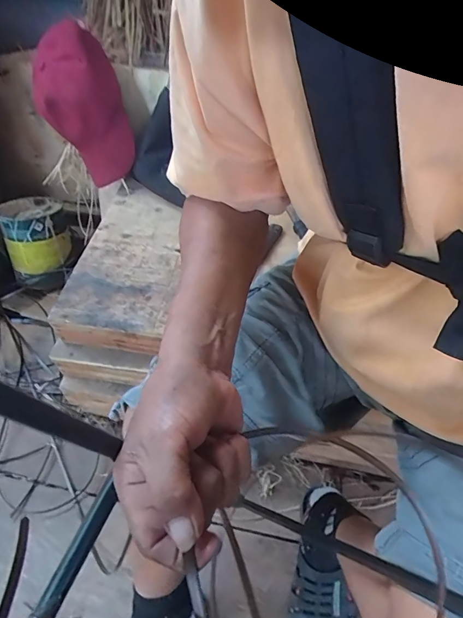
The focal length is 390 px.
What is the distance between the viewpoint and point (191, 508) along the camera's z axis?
7.88 inches

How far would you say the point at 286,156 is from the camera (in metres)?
0.261

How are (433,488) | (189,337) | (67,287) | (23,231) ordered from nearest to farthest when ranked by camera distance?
(189,337)
(433,488)
(67,287)
(23,231)

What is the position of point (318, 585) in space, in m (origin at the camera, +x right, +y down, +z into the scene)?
(0.129, 0.413, 0.590)

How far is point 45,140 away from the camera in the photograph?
1.175 meters

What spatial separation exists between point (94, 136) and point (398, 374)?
0.661 m

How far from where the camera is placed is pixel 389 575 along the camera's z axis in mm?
355

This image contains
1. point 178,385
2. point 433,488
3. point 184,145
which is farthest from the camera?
point 433,488

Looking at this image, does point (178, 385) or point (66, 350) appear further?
point (66, 350)

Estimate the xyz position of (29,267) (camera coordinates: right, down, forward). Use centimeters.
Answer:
(-54.8, -11.3, 107.3)

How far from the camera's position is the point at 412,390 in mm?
346

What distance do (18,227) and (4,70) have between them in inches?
18.55

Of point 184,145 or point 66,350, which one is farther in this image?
point 66,350

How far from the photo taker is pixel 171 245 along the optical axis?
0.698m

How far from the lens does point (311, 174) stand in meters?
0.264

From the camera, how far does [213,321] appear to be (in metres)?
0.290

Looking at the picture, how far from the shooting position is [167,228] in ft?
2.391

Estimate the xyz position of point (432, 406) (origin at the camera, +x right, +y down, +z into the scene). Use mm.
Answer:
(174, 84, 342)

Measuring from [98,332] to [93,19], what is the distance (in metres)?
0.671

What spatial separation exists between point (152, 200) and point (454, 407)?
636mm

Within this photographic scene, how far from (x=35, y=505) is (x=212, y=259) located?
652 mm

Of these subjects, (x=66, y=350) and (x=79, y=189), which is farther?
(x=79, y=189)

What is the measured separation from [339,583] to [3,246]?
1.133 m
